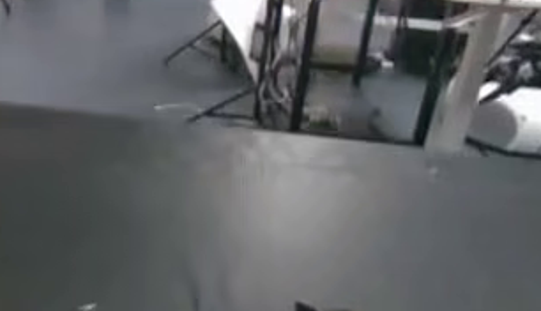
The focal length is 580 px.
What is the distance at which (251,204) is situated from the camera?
418 millimetres

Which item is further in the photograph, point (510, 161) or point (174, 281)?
point (510, 161)

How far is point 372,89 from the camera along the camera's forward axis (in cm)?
333.6

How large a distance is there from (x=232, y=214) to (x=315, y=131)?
2.273 m

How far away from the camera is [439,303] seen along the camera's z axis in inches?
13.77

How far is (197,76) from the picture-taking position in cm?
320.3

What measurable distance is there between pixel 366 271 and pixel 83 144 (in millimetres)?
248

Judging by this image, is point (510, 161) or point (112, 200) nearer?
point (112, 200)

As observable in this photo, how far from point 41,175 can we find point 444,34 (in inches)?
78.71

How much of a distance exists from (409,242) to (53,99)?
2560 mm

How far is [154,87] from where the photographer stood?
9.787 feet

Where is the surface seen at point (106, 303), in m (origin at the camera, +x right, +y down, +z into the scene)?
(-0.088, 0.080, 0.301)

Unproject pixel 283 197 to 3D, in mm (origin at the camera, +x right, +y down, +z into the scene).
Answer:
(8, 31, 436)

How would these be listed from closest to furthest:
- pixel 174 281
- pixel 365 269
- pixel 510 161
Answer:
pixel 174 281 < pixel 365 269 < pixel 510 161

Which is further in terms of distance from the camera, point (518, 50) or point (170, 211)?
point (518, 50)

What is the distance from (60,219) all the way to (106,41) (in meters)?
3.522

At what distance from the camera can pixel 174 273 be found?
1.098 feet

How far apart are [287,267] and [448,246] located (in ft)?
0.386

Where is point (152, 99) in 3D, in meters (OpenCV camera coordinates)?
(-0.582, -0.272, 2.819)

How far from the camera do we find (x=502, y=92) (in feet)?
6.175

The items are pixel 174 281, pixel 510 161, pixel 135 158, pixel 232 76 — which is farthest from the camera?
pixel 232 76

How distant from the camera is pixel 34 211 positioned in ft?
1.208

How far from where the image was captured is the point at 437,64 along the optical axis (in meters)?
2.268
